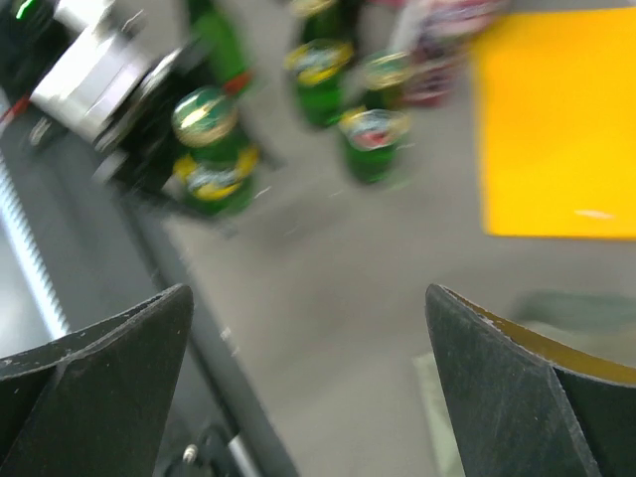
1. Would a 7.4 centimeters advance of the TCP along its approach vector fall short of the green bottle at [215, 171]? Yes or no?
Yes
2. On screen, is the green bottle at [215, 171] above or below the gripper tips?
Above
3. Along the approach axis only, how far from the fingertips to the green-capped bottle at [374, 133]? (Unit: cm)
Approx. 23.0 centimeters
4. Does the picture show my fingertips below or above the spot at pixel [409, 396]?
Above
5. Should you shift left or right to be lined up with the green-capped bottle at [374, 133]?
Right
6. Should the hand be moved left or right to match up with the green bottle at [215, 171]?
Left
